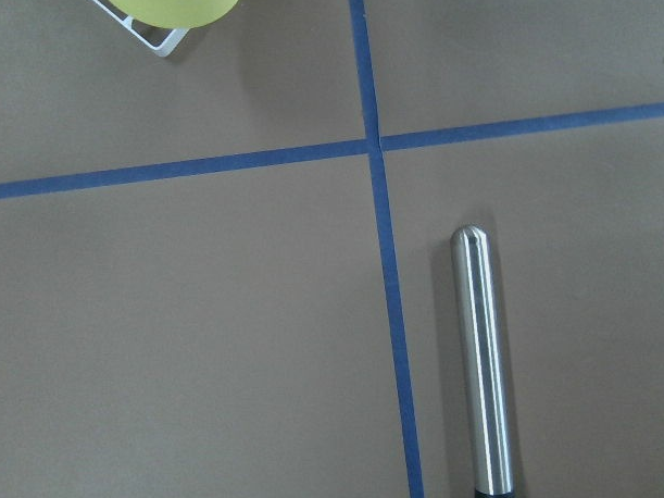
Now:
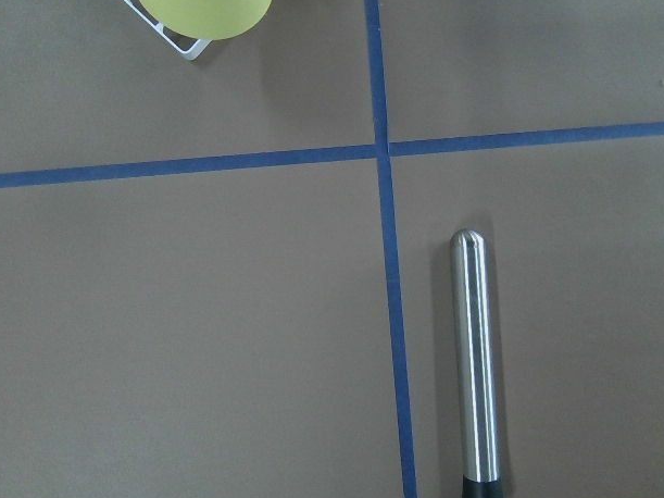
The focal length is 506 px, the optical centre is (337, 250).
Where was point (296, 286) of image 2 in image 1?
[288, 294]
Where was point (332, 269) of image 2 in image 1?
[325, 274]
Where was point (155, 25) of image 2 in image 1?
[123, 20]
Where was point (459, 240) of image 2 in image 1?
[460, 237]
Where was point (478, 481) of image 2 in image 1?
[491, 493]
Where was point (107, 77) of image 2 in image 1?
[74, 79]
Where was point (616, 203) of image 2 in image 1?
[624, 191]
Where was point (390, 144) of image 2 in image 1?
[382, 138]
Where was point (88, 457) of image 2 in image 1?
[73, 488]
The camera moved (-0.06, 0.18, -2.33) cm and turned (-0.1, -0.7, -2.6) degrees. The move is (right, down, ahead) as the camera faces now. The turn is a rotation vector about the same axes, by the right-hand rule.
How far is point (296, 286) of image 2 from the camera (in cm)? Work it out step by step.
Match in image 1: (288, 294)
Lens distortion: small
Corrected for the turn = (288, 294) rotated by (0.1, 0.7, 2.6) degrees = (292, 291)
Shift in y = 291 - 286 = 5 px, too small to triangulate
Depth by eye ~ 35.6 cm
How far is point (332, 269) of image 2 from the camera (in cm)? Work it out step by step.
Match in image 1: (325, 274)
Lens distortion: small
Corrected for the turn = (325, 274) rotated by (0.1, 0.7, 2.6) degrees = (330, 273)
Shift in y = 273 - 269 = 4 px, too small to triangulate
Depth by eye ~ 35.7 cm
